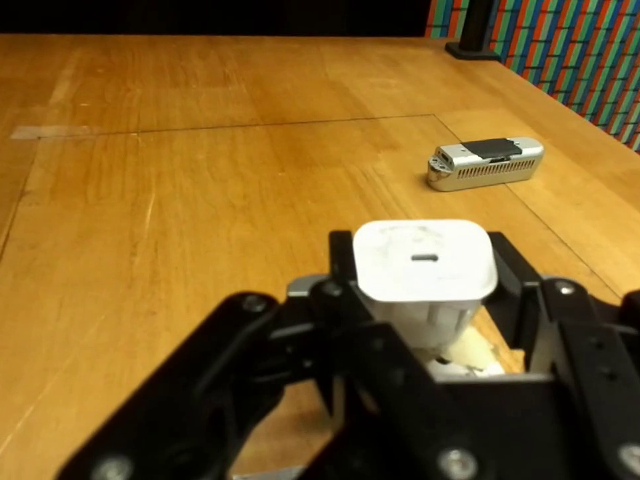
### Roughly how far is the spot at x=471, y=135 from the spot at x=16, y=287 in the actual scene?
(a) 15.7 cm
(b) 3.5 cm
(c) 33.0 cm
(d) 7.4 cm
(c) 33.0 cm

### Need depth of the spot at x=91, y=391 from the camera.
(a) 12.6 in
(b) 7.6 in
(b) 7.6 in

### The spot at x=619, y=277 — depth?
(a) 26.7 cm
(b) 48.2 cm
(a) 26.7 cm

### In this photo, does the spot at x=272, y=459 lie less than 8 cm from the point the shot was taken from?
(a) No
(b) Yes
(a) No

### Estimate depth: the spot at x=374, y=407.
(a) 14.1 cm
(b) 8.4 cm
(b) 8.4 cm

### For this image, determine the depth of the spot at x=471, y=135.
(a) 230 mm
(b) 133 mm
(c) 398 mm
(c) 398 mm

